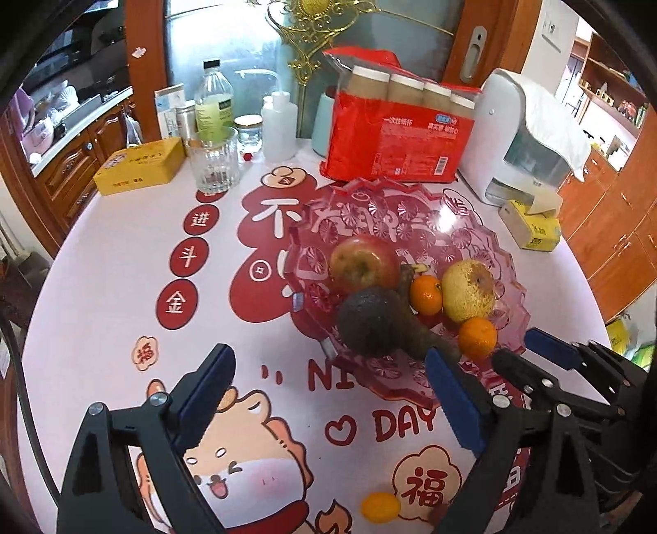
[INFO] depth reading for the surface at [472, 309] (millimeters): 215
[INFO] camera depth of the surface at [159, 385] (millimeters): 193
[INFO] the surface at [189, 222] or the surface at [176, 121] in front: surface at [189, 222]
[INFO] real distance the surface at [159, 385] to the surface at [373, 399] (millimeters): 211
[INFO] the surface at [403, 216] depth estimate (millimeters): 317
